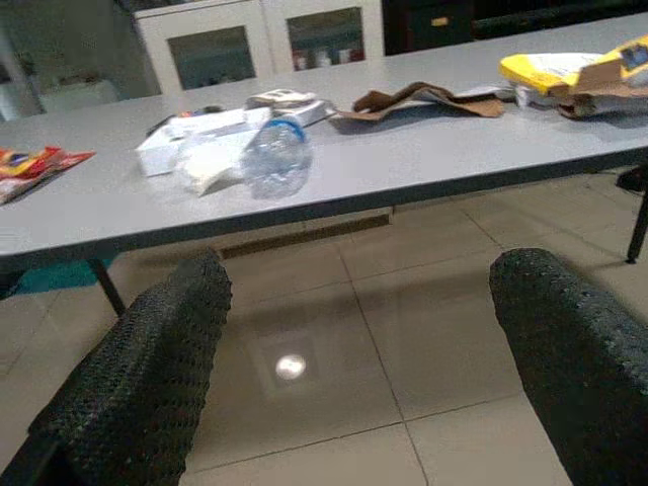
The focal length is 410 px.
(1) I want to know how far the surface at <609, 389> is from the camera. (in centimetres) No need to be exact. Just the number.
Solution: 6
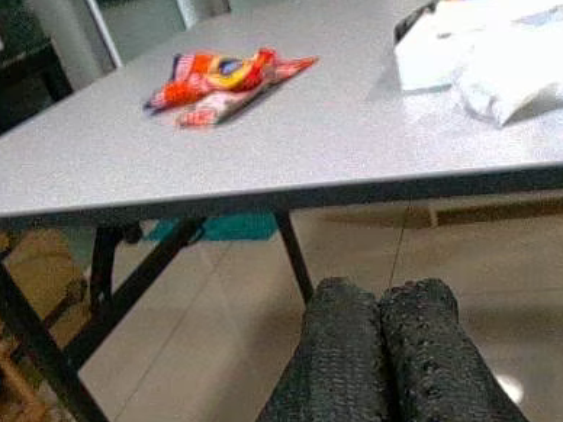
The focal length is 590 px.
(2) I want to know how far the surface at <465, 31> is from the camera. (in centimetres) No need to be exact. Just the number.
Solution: 49
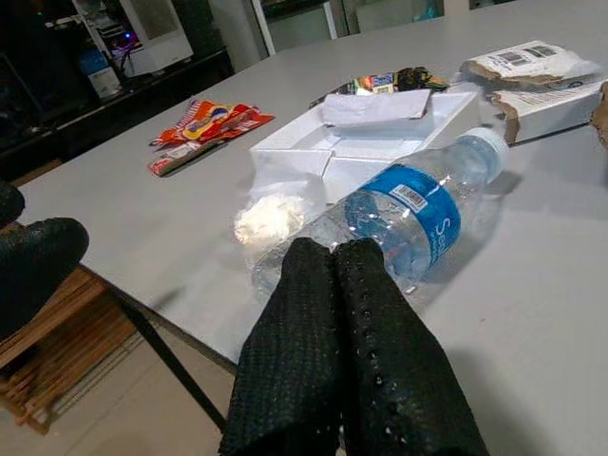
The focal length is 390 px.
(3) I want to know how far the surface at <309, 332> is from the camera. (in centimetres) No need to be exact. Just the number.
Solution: 6
